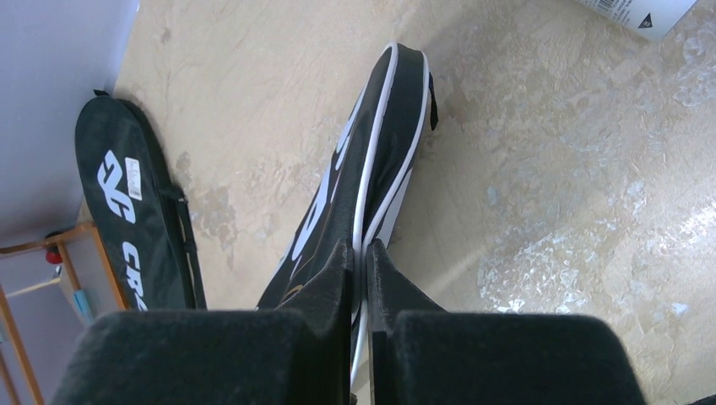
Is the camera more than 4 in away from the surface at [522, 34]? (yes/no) yes
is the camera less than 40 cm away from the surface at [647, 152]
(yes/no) yes
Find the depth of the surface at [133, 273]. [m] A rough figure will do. 0.57 m
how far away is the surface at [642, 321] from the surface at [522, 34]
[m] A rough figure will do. 0.23 m
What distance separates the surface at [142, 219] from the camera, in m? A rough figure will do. 0.54 m
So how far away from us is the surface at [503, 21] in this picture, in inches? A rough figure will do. 11 in
